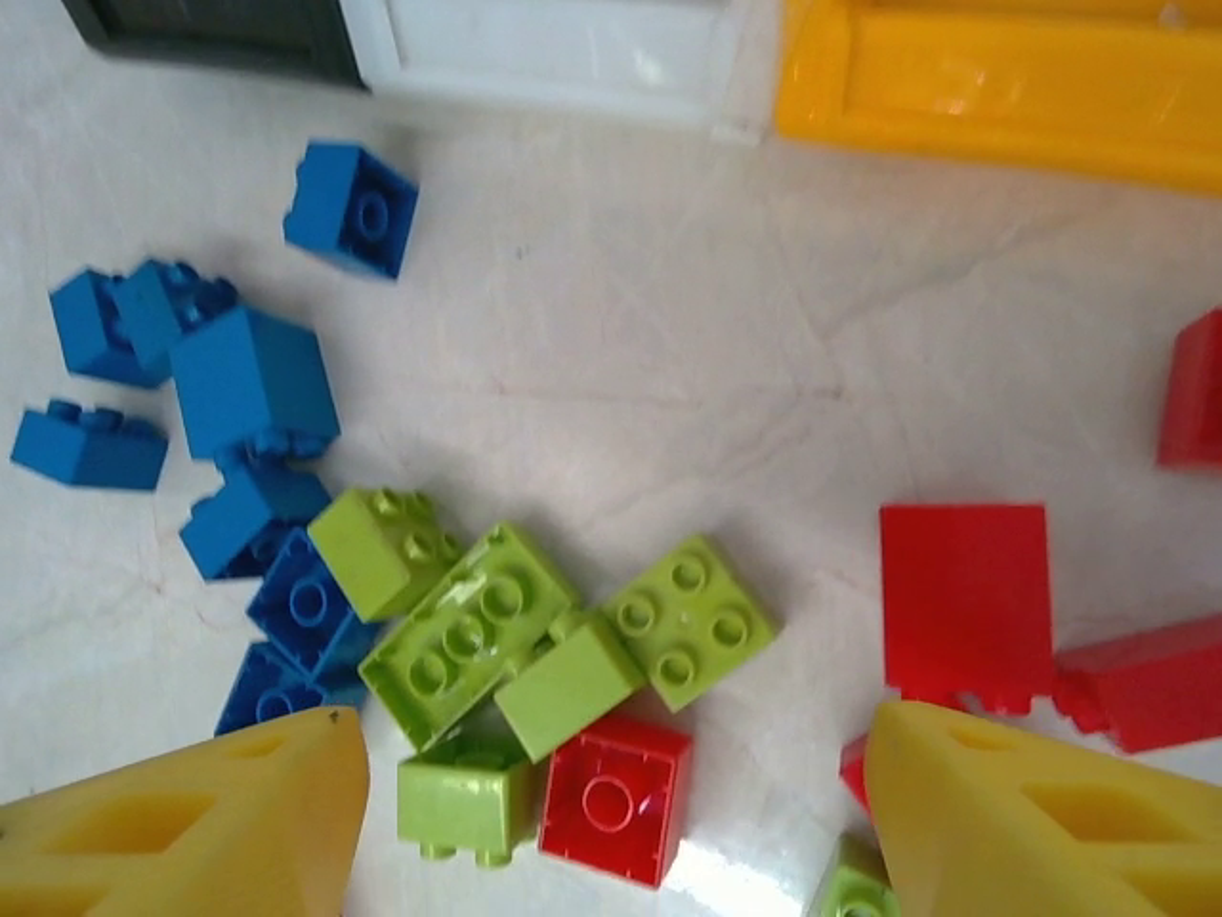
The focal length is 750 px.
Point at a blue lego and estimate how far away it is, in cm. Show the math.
Pixel: (354, 205)
Opposite edges: (297, 193), (411, 222)
Span in pixels = √((411 - 297)² + (222 - 193)²) = 118 px
Real span ≈ 3.6 cm
Depth = focal length × real span / span in pixels = 750 × 3.6 / 118 = 22.9 cm
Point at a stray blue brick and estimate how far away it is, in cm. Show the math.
Pixel: (252, 386)
Opposite edges: (236, 307), (268, 457)
Span in pixels = √((268 - 236)² + (457 - 307)²) = 153 px
Real span ≈ 4.6 cm
Depth = focal length × real span / span in pixels = 750 × 4.6 / 153 = 22.5 cm
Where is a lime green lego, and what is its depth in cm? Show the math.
Pixel: (690, 621)
Opposite edges: (636, 661), (739, 583)
Span in pixels = √((739 - 636)² + (661 - 583)²) = 129 px
Real span ≈ 3.2 cm
Depth = focal length × real span / span in pixels = 750 × 3.2 / 129 = 18.6 cm
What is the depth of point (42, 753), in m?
0.274
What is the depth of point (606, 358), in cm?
21.6
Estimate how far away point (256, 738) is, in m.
0.081
